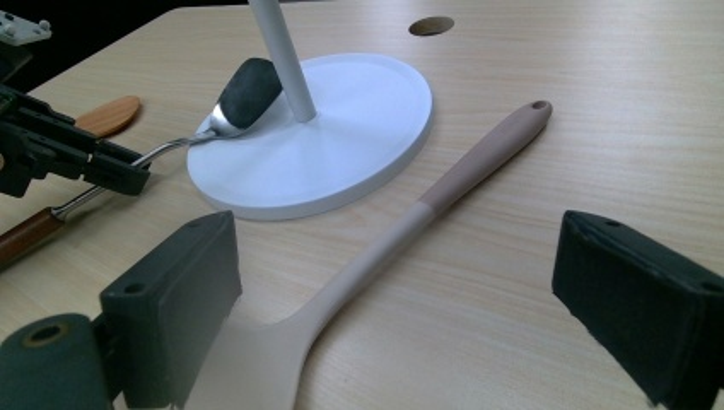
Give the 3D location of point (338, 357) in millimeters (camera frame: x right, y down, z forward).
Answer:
(-10, 73, 174)

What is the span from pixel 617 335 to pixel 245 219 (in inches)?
8.75

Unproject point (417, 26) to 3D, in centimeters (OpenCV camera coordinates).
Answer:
(6.4, -20.1, 41.9)

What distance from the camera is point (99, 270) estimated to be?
251 mm

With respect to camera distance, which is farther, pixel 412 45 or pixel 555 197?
pixel 412 45

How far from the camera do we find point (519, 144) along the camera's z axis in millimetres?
238

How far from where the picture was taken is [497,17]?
0.386 metres

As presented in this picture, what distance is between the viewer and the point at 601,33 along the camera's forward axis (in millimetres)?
322

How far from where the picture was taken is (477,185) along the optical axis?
0.231 m

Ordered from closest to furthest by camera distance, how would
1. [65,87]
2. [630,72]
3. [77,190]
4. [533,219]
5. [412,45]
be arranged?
[533,219]
[630,72]
[77,190]
[412,45]
[65,87]

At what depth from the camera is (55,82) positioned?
0.554 metres

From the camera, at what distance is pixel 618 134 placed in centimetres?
23.6

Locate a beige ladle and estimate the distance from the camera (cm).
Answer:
(410,222), 20.6 cm

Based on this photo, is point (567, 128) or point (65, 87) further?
point (65, 87)

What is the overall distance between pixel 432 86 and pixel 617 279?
0.274 m

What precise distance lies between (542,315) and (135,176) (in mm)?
294

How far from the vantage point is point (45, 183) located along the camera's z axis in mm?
348
